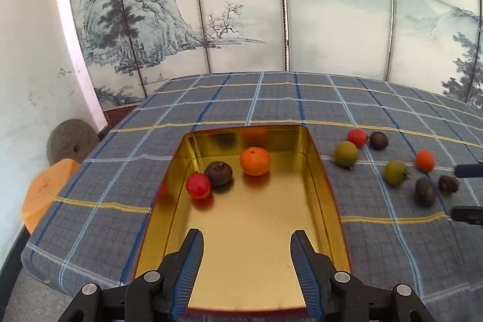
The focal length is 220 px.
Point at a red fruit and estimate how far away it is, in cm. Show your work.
Location: (197, 186)
Edges: (191, 175), (206, 198)
Size in pixels = sqrt((206 - 191)^2 + (198 - 175)^2) = 27 px
Actual size ≈ 3.4 cm
Distance = focal length * actual size / size in pixels = 220 * 3.4 / 27 = 27.7 cm
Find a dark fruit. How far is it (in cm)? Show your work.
Location: (219, 174)
Edges: (208, 178), (232, 169)
Size in pixels = sqrt((232 - 208)^2 + (178 - 169)^2) = 26 px
Actual size ≈ 3.3 cm
Distance = focal length * actual size / size in pixels = 220 * 3.3 / 26 = 27.9 cm
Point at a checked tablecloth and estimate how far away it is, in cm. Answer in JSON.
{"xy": [280, 103], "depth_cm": 46.2}
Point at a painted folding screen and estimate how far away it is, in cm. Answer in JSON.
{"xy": [230, 7], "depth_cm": 83.7}
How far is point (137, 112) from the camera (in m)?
0.52
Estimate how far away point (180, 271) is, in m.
0.08
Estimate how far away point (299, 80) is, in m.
0.57
